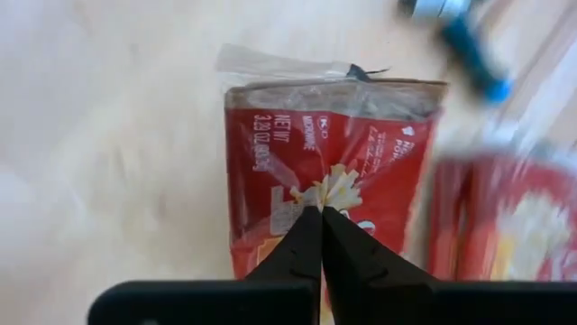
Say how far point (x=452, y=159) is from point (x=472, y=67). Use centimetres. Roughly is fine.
7 centimetres
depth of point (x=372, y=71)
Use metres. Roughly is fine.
0.20 metres
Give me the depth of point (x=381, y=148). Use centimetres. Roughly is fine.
12 centimetres
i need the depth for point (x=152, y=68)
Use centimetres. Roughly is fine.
17 centimetres
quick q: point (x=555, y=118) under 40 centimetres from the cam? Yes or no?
Yes
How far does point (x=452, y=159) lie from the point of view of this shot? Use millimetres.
196 millimetres
